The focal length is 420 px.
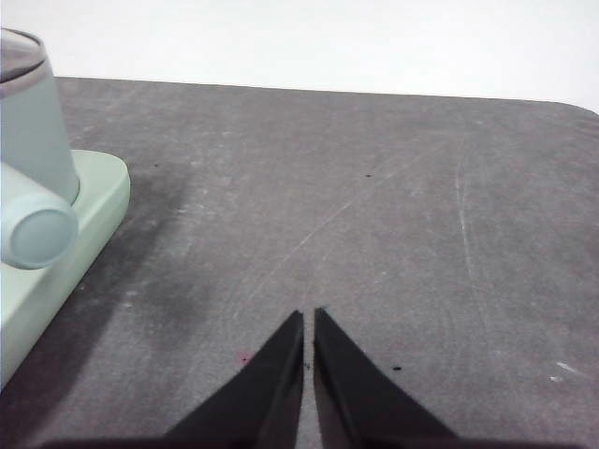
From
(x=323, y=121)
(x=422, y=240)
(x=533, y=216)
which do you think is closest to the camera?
(x=422, y=240)

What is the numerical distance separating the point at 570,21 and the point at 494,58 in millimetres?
112

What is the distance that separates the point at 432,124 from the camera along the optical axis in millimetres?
579

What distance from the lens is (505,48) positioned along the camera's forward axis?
0.64 meters

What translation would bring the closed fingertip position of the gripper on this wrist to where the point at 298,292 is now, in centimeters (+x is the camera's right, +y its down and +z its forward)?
(-0.7, 1.9, 17.3)

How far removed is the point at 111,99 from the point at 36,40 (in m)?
0.37

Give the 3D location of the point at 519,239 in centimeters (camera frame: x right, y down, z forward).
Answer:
(18.1, 1.4, 36.0)

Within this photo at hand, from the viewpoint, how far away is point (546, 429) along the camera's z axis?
0.22m

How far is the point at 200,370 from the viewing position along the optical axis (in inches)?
9.47

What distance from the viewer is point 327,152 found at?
489 mm

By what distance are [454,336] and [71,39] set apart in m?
0.69

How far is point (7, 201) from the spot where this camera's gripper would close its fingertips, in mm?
122

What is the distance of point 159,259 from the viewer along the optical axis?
31.8 centimetres

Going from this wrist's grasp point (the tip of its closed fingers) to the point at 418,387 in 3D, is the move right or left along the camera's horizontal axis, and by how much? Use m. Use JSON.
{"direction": "right", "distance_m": 0.062}

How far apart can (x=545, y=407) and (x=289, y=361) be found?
20.6cm

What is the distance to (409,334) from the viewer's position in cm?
26.9

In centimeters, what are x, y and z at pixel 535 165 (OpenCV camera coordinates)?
(26.2, -6.7, 48.6)

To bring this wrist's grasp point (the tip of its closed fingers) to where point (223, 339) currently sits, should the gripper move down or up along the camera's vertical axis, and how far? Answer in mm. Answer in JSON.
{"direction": "down", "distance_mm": 41}

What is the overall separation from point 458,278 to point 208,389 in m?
0.19

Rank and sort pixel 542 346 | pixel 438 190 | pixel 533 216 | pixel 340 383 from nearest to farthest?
1. pixel 340 383
2. pixel 542 346
3. pixel 533 216
4. pixel 438 190

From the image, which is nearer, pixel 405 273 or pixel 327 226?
pixel 405 273

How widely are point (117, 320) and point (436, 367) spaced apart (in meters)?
0.20

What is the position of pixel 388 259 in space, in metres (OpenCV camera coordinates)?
(0.064, 0.029, 0.331)

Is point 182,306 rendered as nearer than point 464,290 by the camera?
Yes

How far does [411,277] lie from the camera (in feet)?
1.03

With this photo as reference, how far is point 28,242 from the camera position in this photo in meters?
0.16

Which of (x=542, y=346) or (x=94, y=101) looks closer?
(x=542, y=346)
